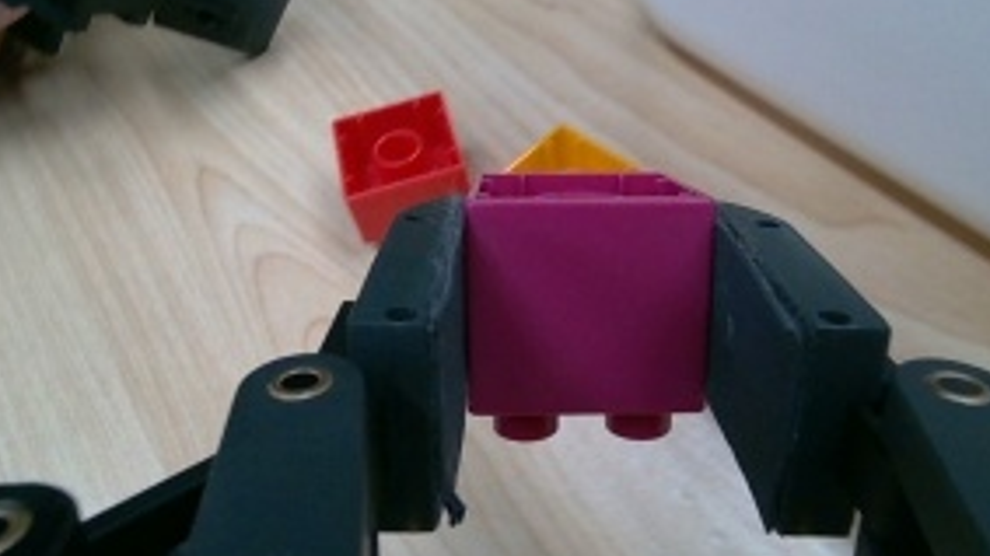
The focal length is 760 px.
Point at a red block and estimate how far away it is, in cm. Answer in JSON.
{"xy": [404, 169], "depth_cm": 19.8}
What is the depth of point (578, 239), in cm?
9.3
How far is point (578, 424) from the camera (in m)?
0.169
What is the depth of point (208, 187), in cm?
23.3
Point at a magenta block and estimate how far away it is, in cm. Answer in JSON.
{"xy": [589, 243], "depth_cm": 9.3}
